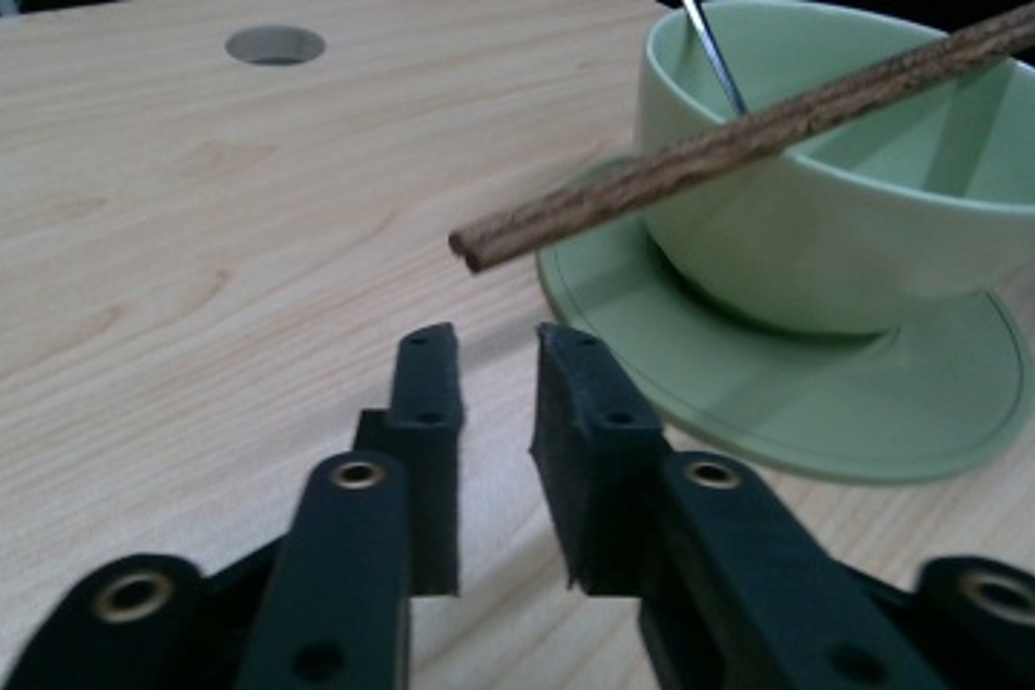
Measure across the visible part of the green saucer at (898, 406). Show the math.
Physical size: about 13.9 cm
Edge pixels: (557, 309), (1028, 413)
Size in the image = sqrt((1028 - 557)^2 + (413 - 309)^2) = 482 px
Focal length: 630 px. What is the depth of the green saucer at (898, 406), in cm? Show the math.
Depth = focal length * physical size / size in the image = 630 * 13.9 / 482 = 18.2 cm
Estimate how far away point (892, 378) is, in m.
0.185
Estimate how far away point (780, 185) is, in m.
0.143
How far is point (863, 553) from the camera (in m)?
0.151
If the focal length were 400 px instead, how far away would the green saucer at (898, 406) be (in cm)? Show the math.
Depth = focal length * physical size / size in the image = 400 * 13.9 / 482 = 11.5 cm
